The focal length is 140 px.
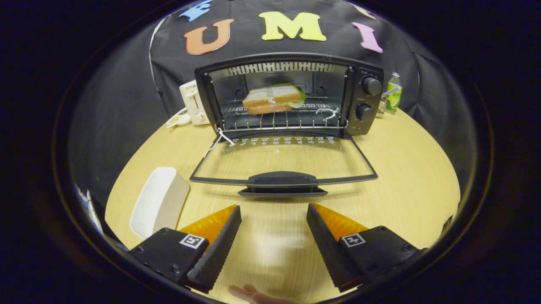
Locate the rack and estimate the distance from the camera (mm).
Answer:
[282, 119], 268 mm

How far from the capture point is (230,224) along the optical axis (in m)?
0.106

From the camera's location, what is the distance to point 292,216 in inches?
6.21

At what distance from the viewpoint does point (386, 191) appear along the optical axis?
16.5 cm

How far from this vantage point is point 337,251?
0.199ft

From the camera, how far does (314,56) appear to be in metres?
0.141

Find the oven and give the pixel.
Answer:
[291,95]

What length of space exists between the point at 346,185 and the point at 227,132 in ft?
0.815

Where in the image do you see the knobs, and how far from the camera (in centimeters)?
(365, 112), 18.2 centimeters

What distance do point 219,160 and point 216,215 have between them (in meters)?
0.155

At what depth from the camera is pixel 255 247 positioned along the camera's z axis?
0.411 ft

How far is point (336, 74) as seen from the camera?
195 millimetres

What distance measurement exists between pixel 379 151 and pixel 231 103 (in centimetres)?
35.6

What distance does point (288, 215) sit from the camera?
0.523 ft

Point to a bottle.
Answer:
(395,96)

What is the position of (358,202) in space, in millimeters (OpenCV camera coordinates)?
(122, 75, 162)

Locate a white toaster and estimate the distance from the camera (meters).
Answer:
(194,103), 0.288 meters

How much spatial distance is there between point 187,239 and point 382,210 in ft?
0.767

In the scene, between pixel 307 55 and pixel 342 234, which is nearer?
pixel 342 234

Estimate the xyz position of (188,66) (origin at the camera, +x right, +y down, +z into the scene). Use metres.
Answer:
(-0.481, -0.586, 0.494)

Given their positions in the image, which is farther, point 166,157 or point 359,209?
point 166,157

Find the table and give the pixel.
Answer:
[405,169]

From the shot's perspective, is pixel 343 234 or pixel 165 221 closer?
pixel 343 234
